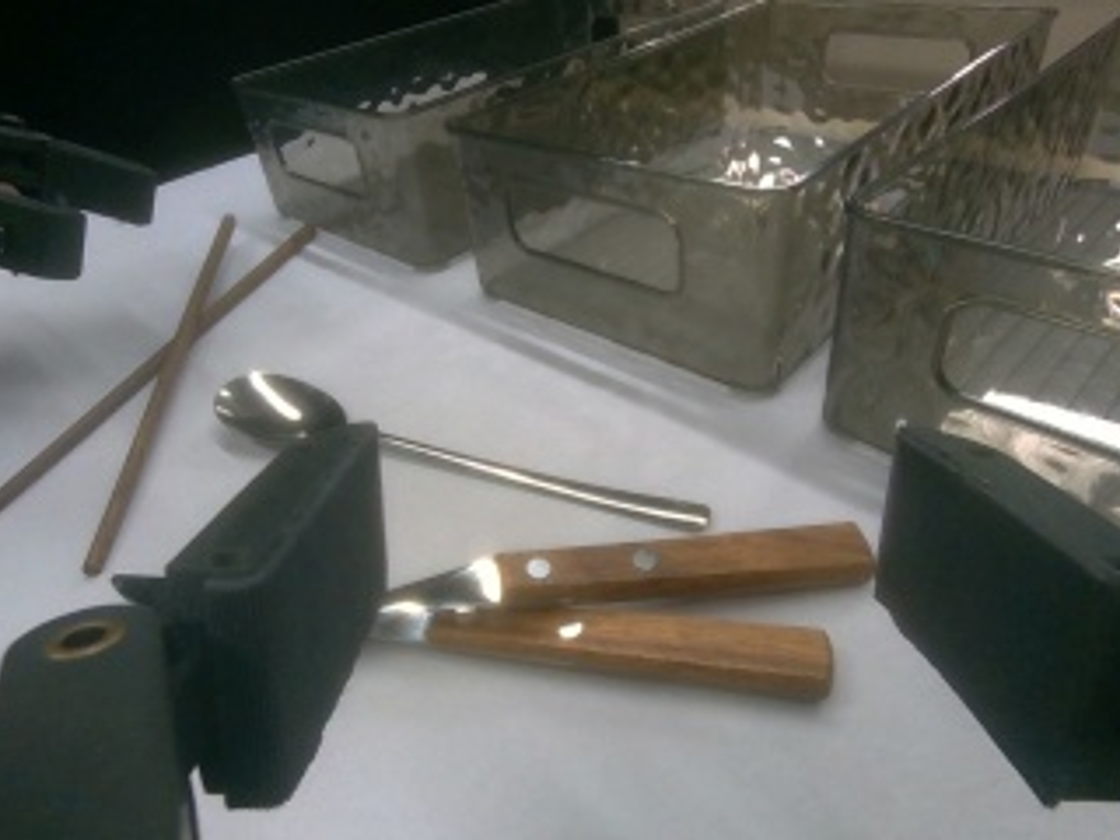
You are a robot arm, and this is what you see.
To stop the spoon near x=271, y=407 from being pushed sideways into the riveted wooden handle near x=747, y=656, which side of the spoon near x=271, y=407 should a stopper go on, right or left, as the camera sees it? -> Right.
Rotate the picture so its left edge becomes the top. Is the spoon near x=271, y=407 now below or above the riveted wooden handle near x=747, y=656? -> Above.
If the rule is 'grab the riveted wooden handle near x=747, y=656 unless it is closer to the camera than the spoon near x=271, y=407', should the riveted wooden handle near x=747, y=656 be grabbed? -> No.
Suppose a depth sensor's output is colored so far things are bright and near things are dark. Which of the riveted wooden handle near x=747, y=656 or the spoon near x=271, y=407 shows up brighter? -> The spoon.
